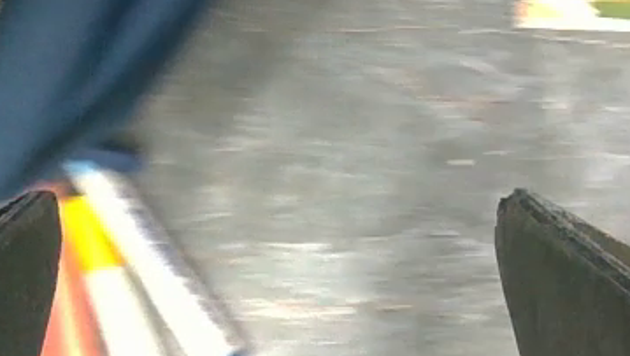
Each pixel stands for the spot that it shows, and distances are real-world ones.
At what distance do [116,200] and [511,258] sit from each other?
0.618 ft

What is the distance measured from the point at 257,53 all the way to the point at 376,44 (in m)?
0.047

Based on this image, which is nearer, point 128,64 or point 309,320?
point 128,64

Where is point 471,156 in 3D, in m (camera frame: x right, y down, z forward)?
(0.056, -0.008, 0.278)

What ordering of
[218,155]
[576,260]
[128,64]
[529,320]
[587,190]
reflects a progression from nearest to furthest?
[576,260] < [529,320] < [128,64] < [587,190] < [218,155]

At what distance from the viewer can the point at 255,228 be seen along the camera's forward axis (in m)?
0.288

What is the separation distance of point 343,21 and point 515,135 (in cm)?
7.7

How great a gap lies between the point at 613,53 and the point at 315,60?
0.356 ft

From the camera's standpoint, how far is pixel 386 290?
0.278 m

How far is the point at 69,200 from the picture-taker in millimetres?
294

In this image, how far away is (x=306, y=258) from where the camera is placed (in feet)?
0.931

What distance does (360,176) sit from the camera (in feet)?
0.930

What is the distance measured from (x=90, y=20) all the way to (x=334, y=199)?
114 millimetres

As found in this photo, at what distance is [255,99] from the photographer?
292 millimetres

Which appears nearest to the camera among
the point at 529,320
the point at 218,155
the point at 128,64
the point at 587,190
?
the point at 529,320

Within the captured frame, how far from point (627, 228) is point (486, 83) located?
70 millimetres

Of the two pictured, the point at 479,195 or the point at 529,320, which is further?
the point at 479,195

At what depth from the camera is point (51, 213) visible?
142mm

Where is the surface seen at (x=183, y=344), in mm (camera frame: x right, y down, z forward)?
(-50, 62, 288)

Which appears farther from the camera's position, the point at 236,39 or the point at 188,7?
the point at 236,39

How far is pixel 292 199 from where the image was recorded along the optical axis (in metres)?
0.287

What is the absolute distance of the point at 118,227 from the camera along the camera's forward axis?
29.1cm

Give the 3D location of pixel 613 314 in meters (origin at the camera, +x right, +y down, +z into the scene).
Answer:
(0.038, 0.017, 0.099)
